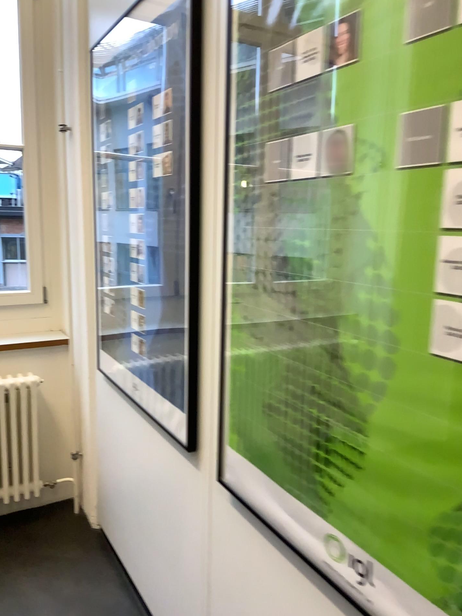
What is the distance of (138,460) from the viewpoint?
1.90m

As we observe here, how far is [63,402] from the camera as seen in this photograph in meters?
2.65

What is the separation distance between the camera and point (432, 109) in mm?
687

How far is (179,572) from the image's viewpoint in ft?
5.39

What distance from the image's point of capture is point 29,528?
248 cm

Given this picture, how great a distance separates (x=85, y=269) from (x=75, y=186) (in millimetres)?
338

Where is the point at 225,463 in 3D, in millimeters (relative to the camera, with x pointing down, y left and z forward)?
(390, 13, 1300)

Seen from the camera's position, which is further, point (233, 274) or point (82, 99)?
point (82, 99)

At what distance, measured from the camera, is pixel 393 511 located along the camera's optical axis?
786 millimetres

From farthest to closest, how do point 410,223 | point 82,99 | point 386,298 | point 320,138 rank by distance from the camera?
1. point 82,99
2. point 320,138
3. point 386,298
4. point 410,223

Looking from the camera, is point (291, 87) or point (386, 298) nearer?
point (386, 298)

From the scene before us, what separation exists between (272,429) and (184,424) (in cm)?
49

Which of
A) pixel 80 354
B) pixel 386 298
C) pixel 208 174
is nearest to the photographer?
pixel 386 298

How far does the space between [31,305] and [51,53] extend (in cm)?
126

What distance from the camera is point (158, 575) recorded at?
1802 mm

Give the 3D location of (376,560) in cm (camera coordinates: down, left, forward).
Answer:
(40, -23, 83)

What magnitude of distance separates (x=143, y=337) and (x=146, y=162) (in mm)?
554

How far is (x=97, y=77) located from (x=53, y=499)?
2.05 meters

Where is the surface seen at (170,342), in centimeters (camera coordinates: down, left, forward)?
(10, 18, 150)

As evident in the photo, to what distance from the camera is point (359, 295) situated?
0.82 meters

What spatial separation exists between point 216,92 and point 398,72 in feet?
1.91

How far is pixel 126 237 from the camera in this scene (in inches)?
69.9

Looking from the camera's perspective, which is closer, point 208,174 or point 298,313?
point 298,313
